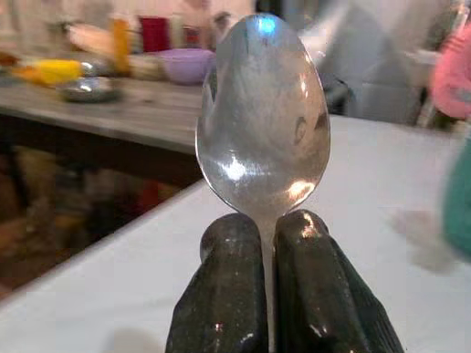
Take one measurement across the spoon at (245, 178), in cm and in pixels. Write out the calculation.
Real span ≈ 3.6 cm
Edges: (201, 171), (313, 190)
Apparent span = sqrt((313 - 201)^2 + (190 - 171)^2) = 114 px
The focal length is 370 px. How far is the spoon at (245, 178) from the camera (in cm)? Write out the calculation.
Depth = focal length * real span / apparent span = 370 * 3.6 / 114 = 11.7 cm
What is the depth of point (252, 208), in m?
0.12
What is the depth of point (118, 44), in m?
1.02
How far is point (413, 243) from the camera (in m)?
0.31
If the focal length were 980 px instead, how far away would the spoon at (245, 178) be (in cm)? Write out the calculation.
Depth = focal length * real span / apparent span = 980 * 3.6 / 114 = 30.9 cm
